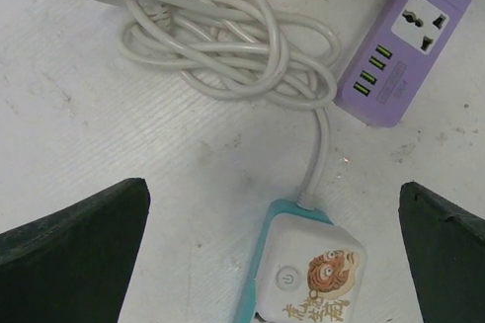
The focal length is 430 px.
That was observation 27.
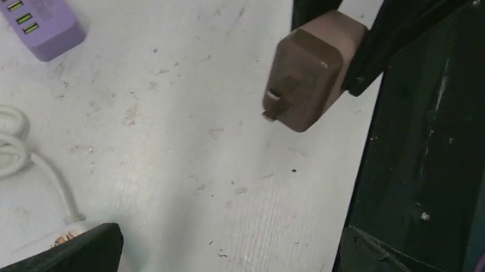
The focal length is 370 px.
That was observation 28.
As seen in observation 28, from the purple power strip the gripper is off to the right.
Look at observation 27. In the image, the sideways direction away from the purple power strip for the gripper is left.
